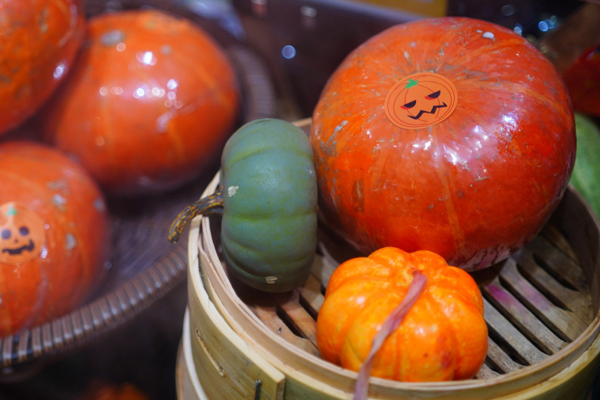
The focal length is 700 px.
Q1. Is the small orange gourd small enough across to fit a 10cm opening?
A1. yes

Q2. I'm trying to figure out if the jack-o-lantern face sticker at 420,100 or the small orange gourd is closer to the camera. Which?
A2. the small orange gourd

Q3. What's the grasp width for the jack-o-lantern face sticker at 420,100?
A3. 4.2cm

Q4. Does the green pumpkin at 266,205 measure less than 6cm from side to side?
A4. no

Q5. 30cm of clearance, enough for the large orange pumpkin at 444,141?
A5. yes

